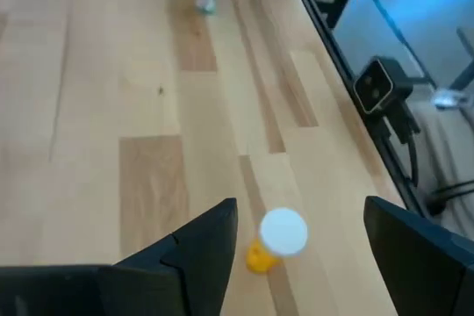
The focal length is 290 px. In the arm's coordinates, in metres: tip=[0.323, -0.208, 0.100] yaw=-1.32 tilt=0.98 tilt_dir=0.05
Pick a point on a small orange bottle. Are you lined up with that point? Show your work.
Small orange bottle: pixel (274, 239)
Where the gripper would land if it went straight down: (270, 246)
Error right in the picture ≈ 0.002 m
Error up in the picture ≈ 0.005 m
Picture right, in the arm's axes = (cos(yaw), sin(yaw)) = (cos(-1.32), sin(-1.32)) = (0.248, -0.969)
Picture up, in the arm's axes = (-sin(yaw), cos(yaw)) = (0.969, 0.248)
Move = error right × picture right + error up × picture up = 0.002 × (0.248, -0.969) + 0.005 × (0.969, 0.248) = (0.005, -0.001) m
Goal = tip + move = (0.323, -0.208) + (0.005, -0.001) = (0.328, -0.209) m
Length of the move = √(0.005² + (-0.001)²) = 0.005 m
Lined up (within 0.02 m)? 0.005 < 0.02, so yes
